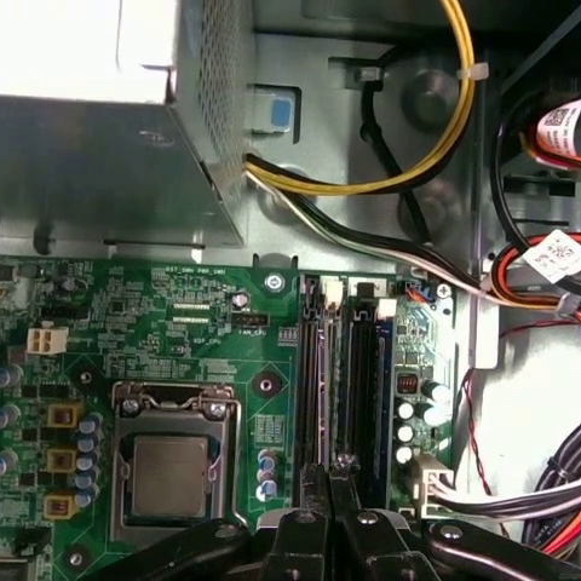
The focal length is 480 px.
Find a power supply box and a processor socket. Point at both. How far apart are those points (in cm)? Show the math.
Power supply box: pixel (58, 134), depth ~ 7.6 cm
Processor socket: pixel (172, 465), depth ~ 19.4 cm
Offset across the image ~ 9.5 cm
Depth offset = 19.4 - 7.6 = 11.8 cm
Distance = sqrt(offset across the image**2 + depth offset**2) = sqrt(9.5**2 + 11.8**2) = 15.1 cm
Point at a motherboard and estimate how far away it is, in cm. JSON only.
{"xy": [131, 328], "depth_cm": 20.1}
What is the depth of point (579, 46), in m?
0.16
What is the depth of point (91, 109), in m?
0.07
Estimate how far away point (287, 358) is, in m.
0.20
